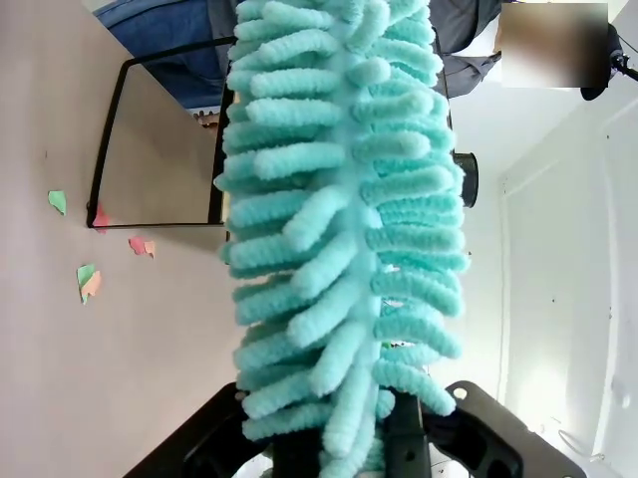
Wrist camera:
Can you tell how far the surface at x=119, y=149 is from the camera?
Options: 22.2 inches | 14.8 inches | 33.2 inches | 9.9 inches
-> 14.8 inches
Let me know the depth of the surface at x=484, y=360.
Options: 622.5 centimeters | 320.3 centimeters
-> 320.3 centimeters
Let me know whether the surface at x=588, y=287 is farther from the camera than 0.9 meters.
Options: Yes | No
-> Yes
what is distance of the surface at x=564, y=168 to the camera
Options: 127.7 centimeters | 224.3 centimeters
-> 224.3 centimeters
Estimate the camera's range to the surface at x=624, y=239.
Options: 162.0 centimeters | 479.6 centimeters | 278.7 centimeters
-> 162.0 centimeters
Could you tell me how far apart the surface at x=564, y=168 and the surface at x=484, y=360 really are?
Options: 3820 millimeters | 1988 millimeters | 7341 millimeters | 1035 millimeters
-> 1988 millimeters
